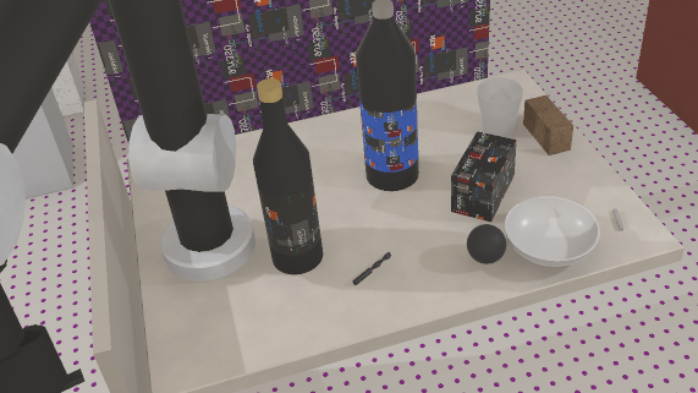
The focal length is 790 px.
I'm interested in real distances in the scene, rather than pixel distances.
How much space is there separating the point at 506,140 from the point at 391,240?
0.243 meters

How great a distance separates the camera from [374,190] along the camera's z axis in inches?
50.17

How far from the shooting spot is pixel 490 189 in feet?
3.783

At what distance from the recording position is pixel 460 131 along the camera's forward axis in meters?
1.375

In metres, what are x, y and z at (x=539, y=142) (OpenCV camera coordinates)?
(0.326, -0.092, 1.326)

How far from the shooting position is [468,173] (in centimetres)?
117.1

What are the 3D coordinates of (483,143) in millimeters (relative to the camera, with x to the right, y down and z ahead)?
(211, -82, 1222)

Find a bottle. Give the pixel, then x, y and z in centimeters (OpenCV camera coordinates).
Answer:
(388, 102), at (5.8, -13.9, 115.5)

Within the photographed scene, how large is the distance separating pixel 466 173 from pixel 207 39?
0.614 metres

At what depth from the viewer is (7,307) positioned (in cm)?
67.8

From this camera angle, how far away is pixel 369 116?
46.71 inches

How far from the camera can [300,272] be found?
45.09 inches

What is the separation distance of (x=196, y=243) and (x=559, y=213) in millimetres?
537

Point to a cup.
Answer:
[495,112]

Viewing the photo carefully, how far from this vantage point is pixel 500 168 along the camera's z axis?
117.4 cm

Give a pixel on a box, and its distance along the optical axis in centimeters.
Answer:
[548,125], 128.1 centimeters
